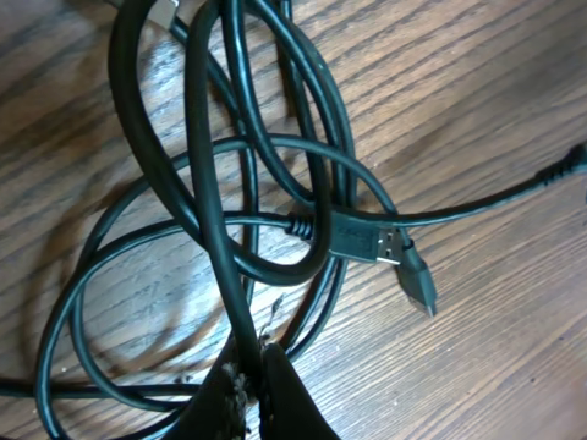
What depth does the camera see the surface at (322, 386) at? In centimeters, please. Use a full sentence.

Measured from the camera, the surface at (322, 386) is 19.6 cm away.

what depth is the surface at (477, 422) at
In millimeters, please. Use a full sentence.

The surface at (477, 422) lies at roughly 283 mm from the camera.

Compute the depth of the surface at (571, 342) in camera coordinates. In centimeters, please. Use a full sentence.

The camera is separated from the surface at (571, 342) by 29.5 cm.

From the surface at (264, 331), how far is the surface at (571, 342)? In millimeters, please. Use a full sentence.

The estimated distance from the surface at (571, 342) to the surface at (264, 331) is 248 mm.

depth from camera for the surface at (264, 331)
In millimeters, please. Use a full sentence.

The camera is separated from the surface at (264, 331) by 165 mm.

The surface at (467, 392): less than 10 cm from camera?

No

